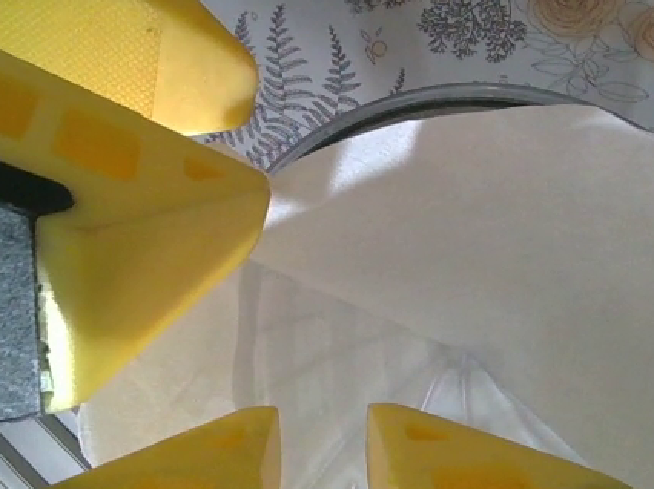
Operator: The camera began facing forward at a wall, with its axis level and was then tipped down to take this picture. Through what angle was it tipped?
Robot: 77°
